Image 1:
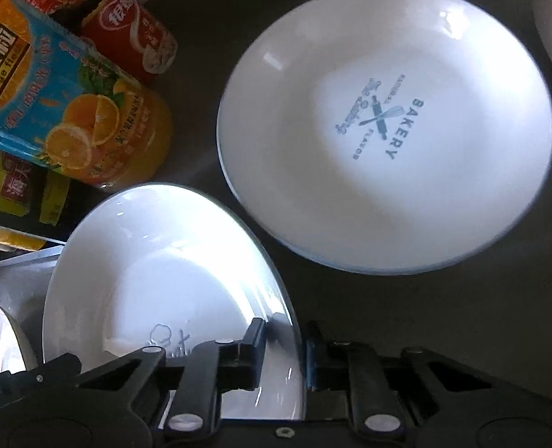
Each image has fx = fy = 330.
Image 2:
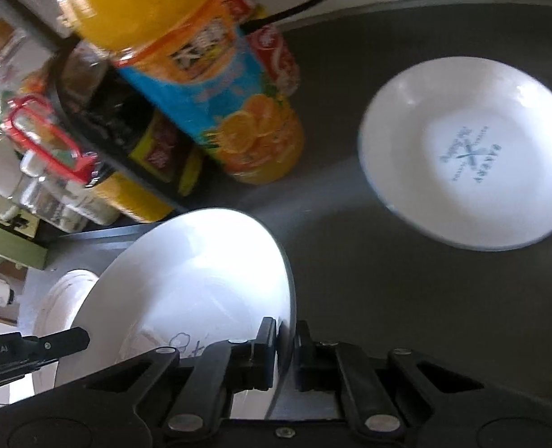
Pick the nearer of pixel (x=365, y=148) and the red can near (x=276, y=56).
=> pixel (x=365, y=148)
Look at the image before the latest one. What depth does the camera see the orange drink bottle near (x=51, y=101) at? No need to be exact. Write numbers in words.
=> fourteen centimetres
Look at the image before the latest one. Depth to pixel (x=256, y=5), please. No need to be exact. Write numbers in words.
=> twenty-four centimetres
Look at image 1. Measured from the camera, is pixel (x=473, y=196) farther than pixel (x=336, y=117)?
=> no
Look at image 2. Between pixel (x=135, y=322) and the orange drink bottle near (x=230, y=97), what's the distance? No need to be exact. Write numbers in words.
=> seventeen centimetres
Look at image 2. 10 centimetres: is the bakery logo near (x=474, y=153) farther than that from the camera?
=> yes
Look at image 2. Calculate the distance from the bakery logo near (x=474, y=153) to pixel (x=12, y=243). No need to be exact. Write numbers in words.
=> sixty centimetres
